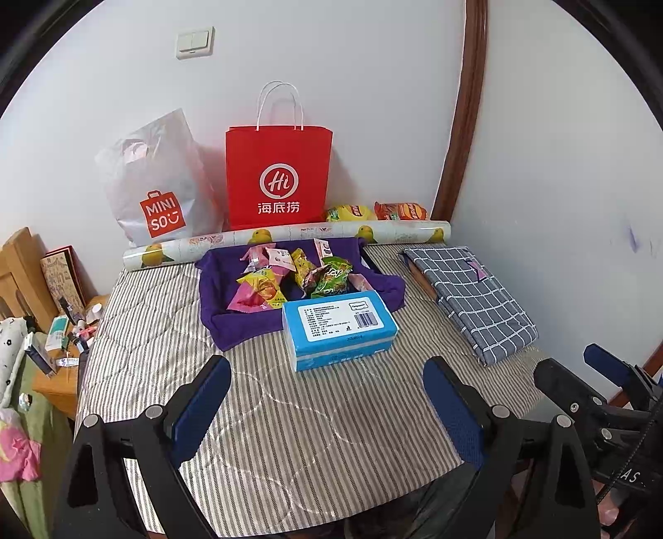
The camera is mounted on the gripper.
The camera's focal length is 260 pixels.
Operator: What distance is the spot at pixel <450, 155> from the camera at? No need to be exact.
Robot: 71 cm
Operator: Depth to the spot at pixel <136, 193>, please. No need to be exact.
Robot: 39 cm
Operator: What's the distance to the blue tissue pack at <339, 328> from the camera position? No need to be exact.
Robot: 35 cm
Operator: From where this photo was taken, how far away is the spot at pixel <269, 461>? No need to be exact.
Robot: 25 cm
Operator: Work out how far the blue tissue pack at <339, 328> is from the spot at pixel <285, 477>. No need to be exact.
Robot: 21 cm
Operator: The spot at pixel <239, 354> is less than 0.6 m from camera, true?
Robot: yes
